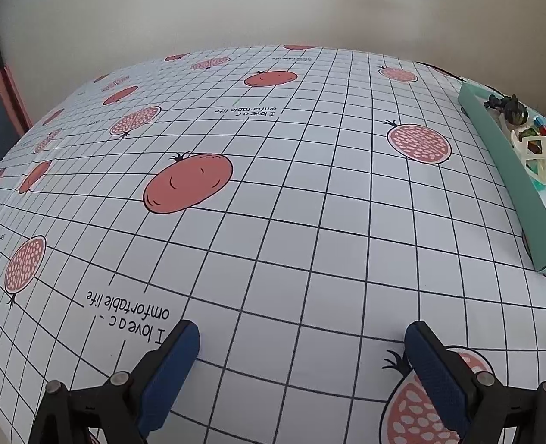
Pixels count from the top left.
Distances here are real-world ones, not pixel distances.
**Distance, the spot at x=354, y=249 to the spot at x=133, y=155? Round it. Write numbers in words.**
Twenty-two centimetres.

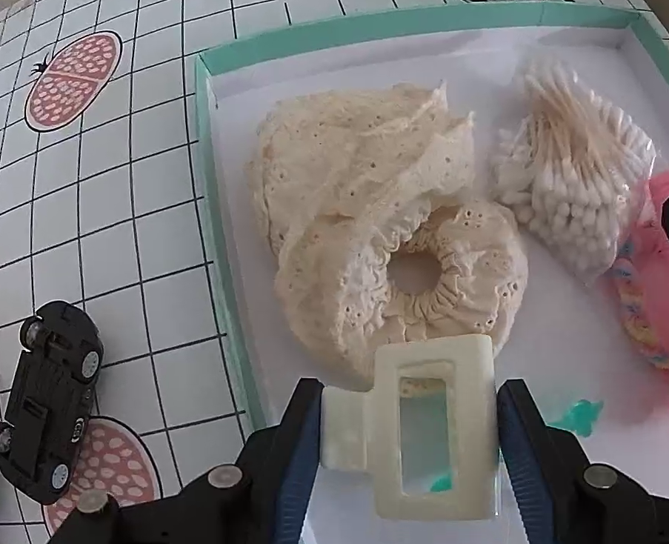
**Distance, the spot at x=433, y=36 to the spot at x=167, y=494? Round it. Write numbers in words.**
Twenty-three centimetres.

